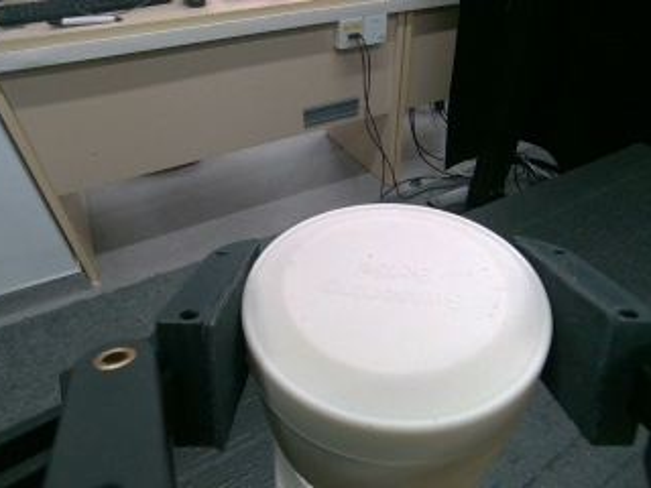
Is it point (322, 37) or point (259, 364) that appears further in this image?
point (322, 37)

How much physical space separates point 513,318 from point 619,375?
1.9 cm

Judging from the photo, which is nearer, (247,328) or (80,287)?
(247,328)

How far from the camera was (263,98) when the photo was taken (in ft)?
4.82

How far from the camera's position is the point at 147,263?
1641 mm

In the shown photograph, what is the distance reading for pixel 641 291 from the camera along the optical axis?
0.876ft

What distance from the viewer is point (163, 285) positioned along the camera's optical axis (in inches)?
62.05

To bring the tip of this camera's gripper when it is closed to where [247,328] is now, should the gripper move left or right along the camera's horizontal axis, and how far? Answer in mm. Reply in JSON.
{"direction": "left", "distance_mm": 27}

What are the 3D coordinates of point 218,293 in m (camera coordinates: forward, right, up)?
(0.082, -0.020, -0.009)

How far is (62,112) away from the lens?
127.0cm

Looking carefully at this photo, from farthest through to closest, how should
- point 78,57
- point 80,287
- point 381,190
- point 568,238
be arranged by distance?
point 381,190 > point 80,287 > point 78,57 > point 568,238

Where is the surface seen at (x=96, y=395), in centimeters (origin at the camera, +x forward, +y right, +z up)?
(6.3, -3.2, -2.1)

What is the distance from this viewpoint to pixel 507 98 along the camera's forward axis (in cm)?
132.0

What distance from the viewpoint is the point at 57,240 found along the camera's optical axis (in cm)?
142.2

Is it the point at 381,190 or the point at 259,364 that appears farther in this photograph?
the point at 381,190

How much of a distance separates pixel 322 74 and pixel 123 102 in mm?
629

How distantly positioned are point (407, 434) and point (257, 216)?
1.81m

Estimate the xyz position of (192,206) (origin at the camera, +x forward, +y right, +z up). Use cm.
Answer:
(191.8, -57.0, 16.1)

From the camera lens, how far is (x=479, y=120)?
144.7cm

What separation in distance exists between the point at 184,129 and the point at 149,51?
24.9 centimetres

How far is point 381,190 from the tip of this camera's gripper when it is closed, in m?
1.89

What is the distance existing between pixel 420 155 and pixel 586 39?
103.3 cm

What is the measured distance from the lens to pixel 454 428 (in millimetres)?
67

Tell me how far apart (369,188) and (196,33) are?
3.265ft

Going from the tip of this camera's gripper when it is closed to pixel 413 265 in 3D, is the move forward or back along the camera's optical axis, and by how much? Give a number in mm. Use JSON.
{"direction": "back", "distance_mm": 23}

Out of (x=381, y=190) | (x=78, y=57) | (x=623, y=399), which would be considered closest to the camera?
(x=623, y=399)

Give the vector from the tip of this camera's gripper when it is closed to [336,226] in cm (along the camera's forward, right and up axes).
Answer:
(-1.1, -1.0, 1.2)
